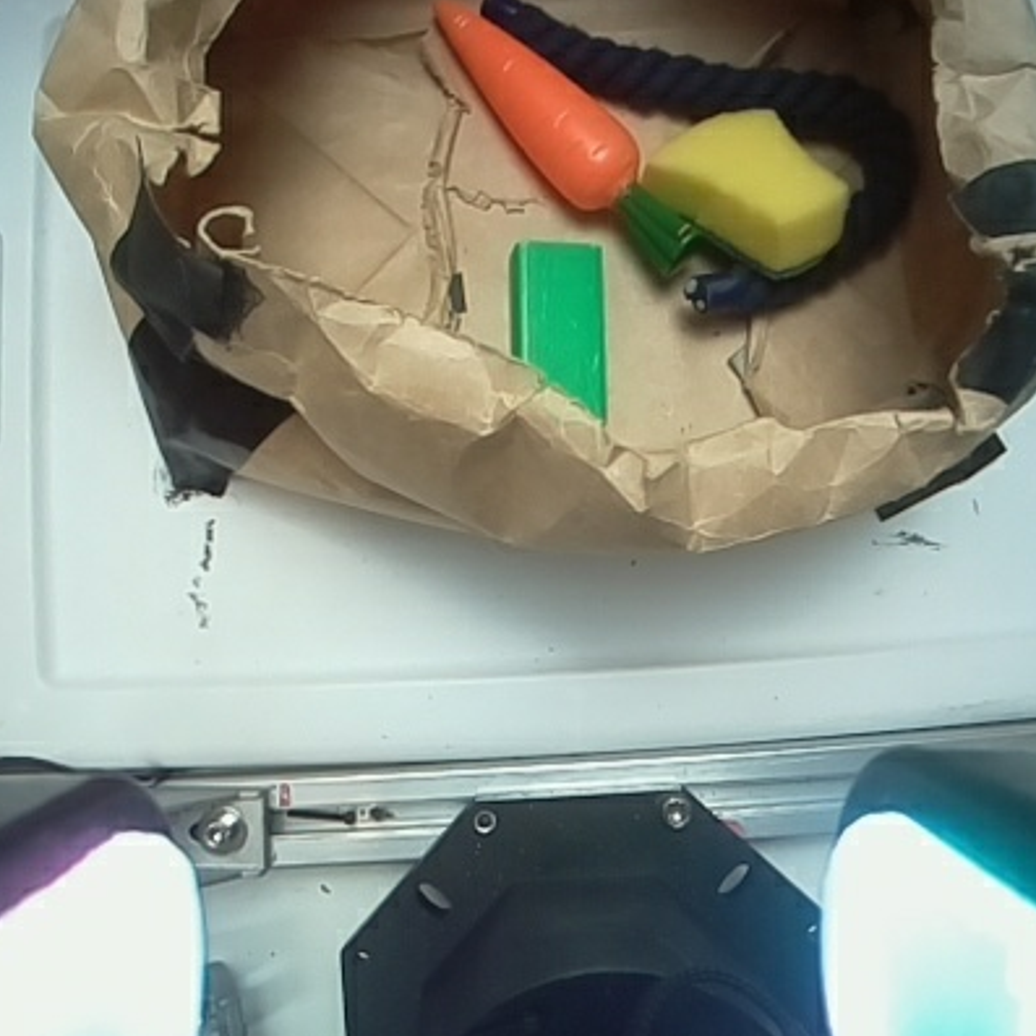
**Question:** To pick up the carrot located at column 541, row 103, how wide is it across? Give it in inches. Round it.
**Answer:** about 1 inch

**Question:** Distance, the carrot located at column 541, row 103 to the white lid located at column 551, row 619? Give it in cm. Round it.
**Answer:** about 17 centimeters

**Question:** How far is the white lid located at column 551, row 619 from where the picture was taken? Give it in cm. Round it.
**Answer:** about 29 centimeters

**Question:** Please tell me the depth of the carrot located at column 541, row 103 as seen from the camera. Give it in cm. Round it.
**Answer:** about 28 centimeters

